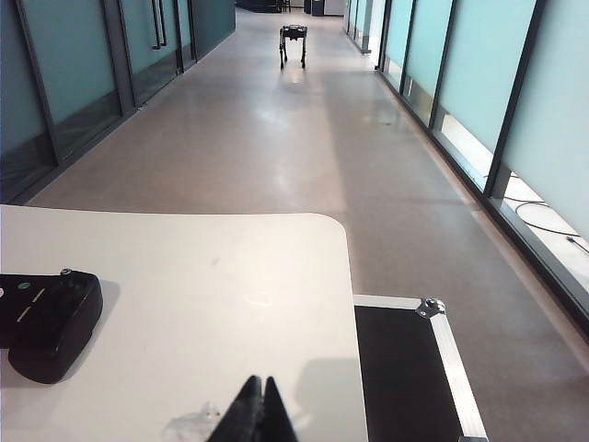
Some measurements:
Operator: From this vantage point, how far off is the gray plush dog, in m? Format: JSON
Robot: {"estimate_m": null}
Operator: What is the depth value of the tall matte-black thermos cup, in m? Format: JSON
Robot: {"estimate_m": null}
